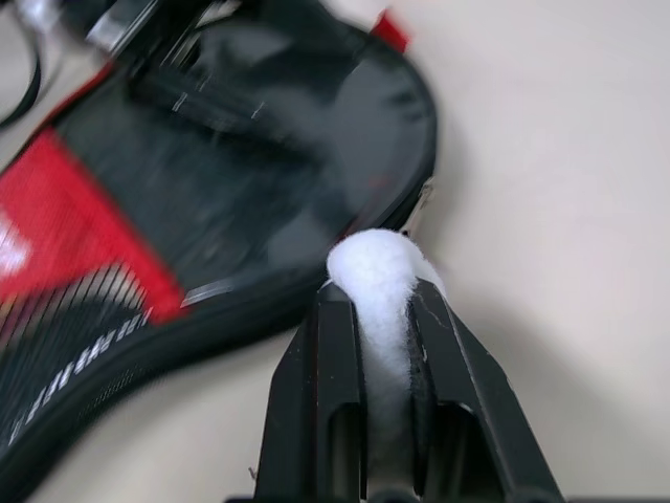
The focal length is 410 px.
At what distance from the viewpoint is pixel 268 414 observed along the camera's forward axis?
61mm

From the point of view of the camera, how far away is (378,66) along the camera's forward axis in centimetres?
18.3

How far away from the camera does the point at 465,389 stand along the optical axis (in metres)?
0.061

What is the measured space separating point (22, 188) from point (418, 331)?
7.14 inches

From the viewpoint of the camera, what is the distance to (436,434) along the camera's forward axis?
6.1cm

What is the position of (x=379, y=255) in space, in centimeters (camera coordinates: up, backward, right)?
(-0.1, -8.5, 1.0)

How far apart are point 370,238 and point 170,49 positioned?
0.145 m

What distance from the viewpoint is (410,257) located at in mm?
88

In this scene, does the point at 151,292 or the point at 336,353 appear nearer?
the point at 336,353

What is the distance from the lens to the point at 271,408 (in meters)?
0.061

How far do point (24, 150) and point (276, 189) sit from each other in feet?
0.395

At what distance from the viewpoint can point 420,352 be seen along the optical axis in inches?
2.66

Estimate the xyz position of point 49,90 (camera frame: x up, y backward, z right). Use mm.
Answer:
(82, -208, -142)

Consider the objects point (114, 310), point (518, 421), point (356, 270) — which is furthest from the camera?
point (114, 310)

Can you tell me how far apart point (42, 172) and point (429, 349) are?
0.182 metres

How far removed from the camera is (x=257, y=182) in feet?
0.513

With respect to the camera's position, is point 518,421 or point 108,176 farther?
point 108,176

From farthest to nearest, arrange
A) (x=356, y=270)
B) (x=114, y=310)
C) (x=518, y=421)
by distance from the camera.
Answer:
1. (x=114, y=310)
2. (x=356, y=270)
3. (x=518, y=421)

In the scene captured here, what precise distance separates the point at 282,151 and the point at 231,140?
21 millimetres

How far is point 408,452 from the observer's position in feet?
0.219

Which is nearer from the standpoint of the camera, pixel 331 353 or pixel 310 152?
pixel 331 353

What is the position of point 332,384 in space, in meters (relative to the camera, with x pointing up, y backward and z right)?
(-0.020, -0.061, 0.001)

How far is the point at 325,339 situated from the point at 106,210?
0.132 metres
